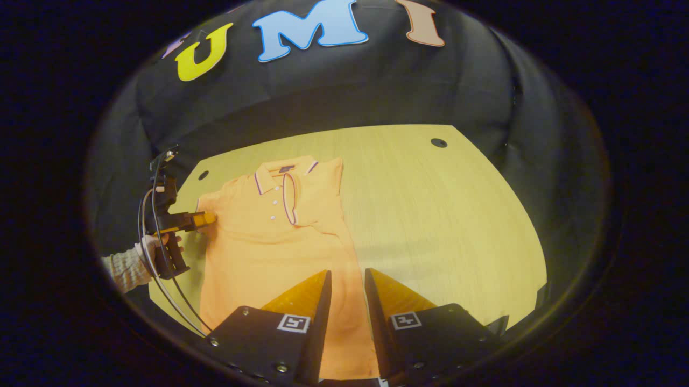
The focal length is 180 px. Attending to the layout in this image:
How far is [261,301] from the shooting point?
19.7cm

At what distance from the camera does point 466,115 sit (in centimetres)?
45.6

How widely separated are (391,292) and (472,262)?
0.198 meters

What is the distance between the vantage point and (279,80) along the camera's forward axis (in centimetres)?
40.6

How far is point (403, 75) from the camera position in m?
0.402

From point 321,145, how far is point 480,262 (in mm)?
531

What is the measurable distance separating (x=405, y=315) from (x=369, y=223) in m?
0.220

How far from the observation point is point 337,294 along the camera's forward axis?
0.669 ft

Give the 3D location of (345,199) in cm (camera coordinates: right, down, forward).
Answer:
(0.1, 0.4, 33.3)

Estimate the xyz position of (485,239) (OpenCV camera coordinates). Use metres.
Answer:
(0.243, 0.082, 0.214)

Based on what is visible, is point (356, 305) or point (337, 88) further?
point (337, 88)

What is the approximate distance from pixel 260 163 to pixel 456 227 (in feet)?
1.821

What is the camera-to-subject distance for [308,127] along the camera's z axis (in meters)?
0.569

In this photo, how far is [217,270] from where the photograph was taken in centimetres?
23.8

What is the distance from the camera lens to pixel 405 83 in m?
0.425

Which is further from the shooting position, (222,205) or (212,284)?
(222,205)

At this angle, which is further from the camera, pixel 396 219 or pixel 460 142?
pixel 460 142
